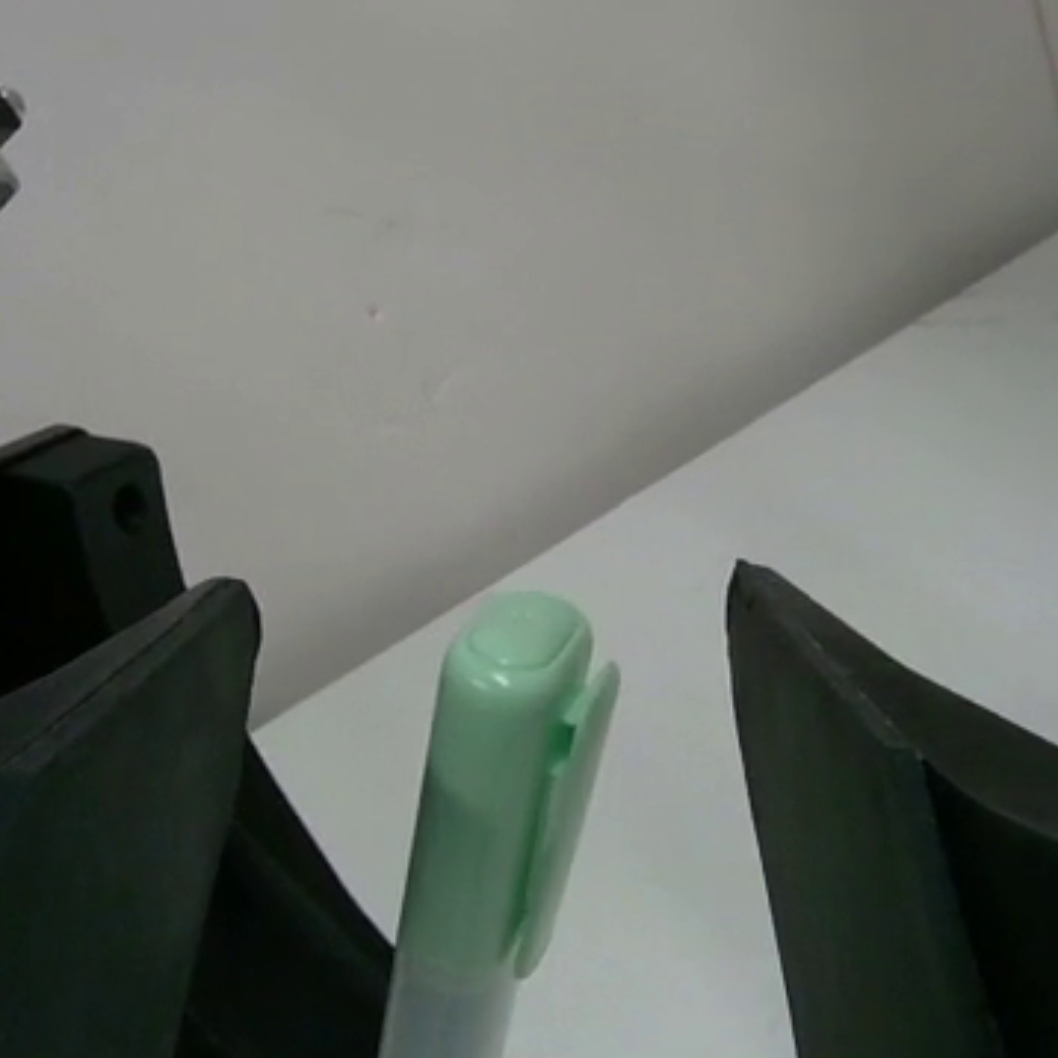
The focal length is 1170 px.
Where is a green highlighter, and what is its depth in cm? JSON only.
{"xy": [521, 704], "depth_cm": 12.5}
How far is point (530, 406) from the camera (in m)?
0.705
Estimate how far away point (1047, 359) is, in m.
0.665
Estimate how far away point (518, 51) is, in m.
0.626
